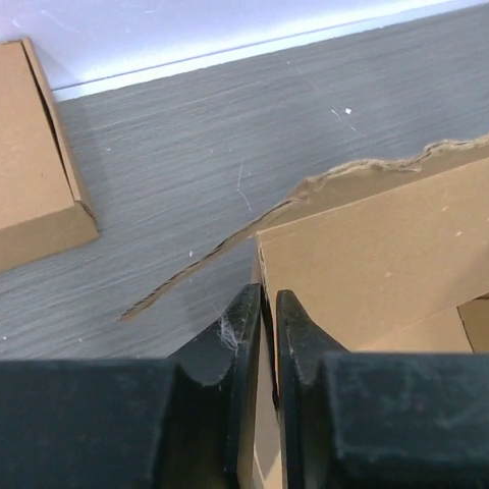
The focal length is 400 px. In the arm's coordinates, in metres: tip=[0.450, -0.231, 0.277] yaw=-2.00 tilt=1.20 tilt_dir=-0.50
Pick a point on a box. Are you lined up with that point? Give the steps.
Box: at (17, 206)
Spot straight below the gripper: (221, 343)
Offset right in the picture ≈ -0.181 m
Offset up in the picture ≈ 0.104 m
Picture right, in the arm's axes = (cos(yaw), sin(yaw)) = (cos(-2.00), sin(-2.00)) = (-0.416, -0.909)
Picture up, in the arm's axes = (-sin(yaw), cos(yaw)) = (0.909, -0.416)
Move = offset right × picture right + offset up × picture up = -0.181 × (-0.416, -0.909) + 0.104 × (0.909, -0.416) = (0.170, 0.121) m
New position = tip + move = (0.450, -0.231) + (0.170, 0.121) = (0.620, -0.110) m
Distance to move = √(0.170² + 0.121²) = 0.209 m
Lined up (within 0.02 m)? 0.209 ≥ 0.02, so no
